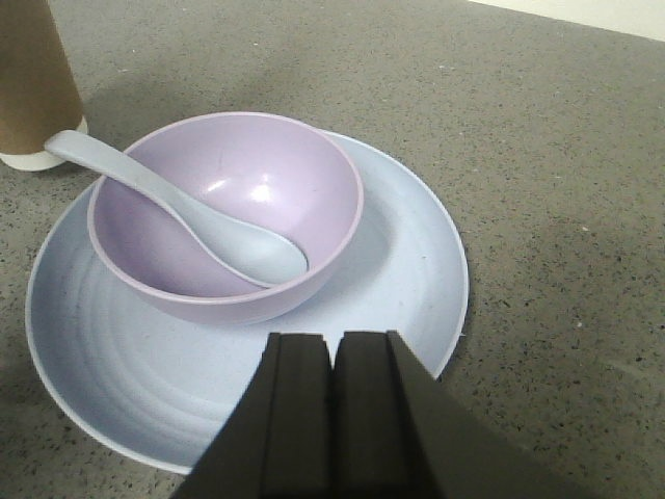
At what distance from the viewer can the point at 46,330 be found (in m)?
0.244

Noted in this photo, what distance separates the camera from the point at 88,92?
0.414 metres

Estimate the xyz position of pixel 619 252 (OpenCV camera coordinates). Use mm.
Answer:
(177, 12, 318)

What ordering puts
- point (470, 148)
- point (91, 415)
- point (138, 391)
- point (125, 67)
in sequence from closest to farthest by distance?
point (91, 415)
point (138, 391)
point (470, 148)
point (125, 67)

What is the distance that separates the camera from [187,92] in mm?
419

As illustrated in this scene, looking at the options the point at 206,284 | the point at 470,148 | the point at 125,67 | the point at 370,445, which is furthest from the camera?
the point at 125,67

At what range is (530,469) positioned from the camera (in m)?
0.067

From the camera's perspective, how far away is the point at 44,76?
261mm

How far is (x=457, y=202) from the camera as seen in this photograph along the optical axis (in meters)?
0.340

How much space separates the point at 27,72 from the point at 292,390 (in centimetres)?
24.1

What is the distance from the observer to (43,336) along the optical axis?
241mm

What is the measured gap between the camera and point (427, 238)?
0.968 feet

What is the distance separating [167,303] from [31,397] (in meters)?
0.092

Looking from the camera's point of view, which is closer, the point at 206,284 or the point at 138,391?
the point at 138,391

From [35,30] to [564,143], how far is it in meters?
0.347

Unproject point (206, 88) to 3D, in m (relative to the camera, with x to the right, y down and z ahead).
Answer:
(-0.103, -0.118, 0.423)

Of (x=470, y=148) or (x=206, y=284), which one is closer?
(x=206, y=284)

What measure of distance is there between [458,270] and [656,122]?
0.262 metres

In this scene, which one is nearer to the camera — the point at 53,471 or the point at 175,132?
the point at 53,471

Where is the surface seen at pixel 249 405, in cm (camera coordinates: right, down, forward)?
(-1.3, 2.8, 8.4)

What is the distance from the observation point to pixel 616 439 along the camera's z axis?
0.242 meters

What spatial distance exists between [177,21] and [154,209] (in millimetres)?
292

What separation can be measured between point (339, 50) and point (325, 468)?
1.470 ft
